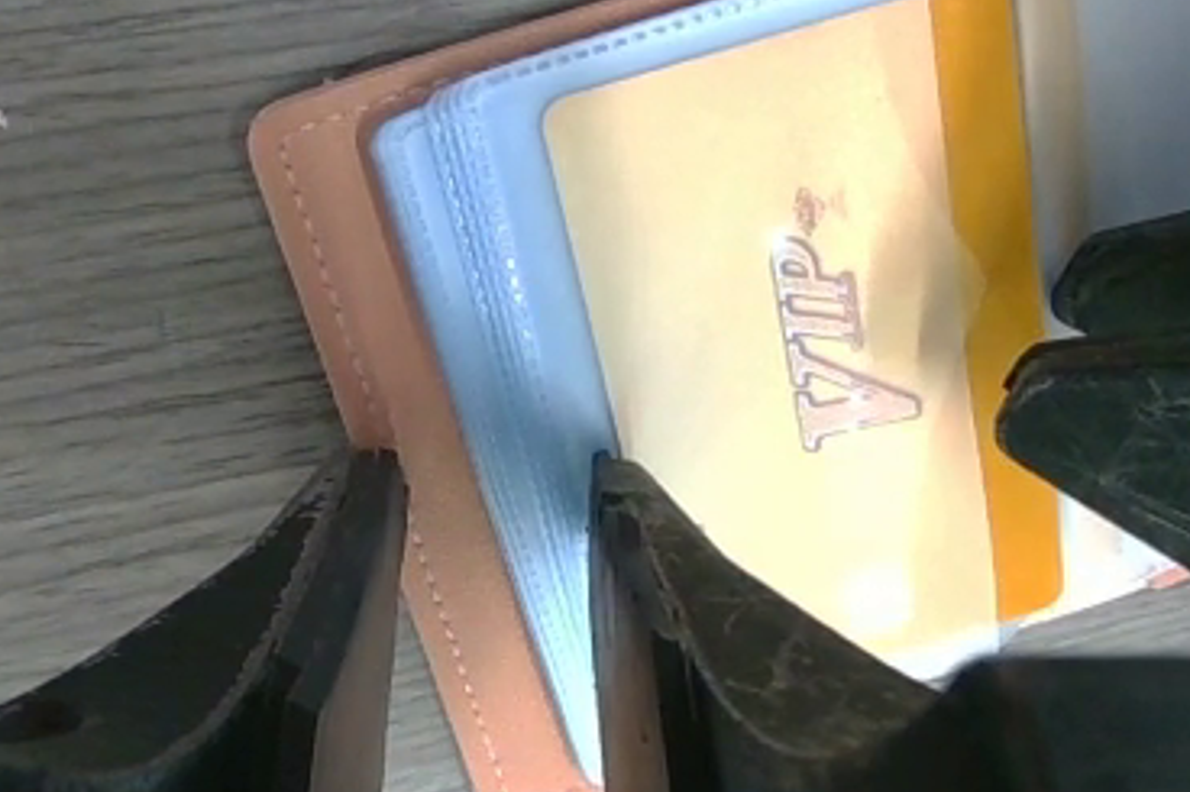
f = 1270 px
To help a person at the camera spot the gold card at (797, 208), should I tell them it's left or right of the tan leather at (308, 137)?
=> right
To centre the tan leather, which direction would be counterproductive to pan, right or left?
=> right
